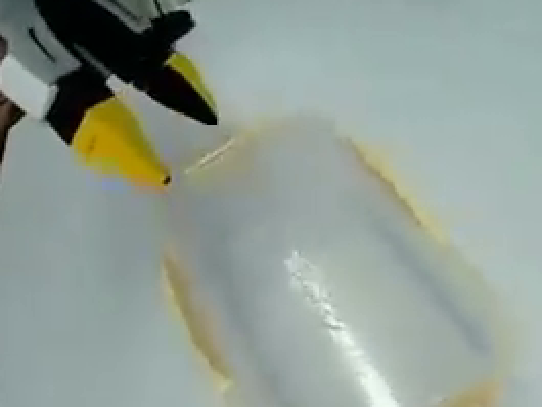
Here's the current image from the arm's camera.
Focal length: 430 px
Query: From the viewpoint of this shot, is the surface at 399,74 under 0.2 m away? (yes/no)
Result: No.
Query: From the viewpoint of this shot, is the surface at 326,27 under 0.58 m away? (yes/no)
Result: Yes.
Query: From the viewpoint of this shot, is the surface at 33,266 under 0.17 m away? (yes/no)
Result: No.
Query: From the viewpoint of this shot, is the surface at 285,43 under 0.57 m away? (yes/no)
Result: Yes.
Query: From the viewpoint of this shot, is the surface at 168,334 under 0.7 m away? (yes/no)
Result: Yes.
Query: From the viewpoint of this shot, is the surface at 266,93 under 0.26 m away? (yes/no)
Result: No.
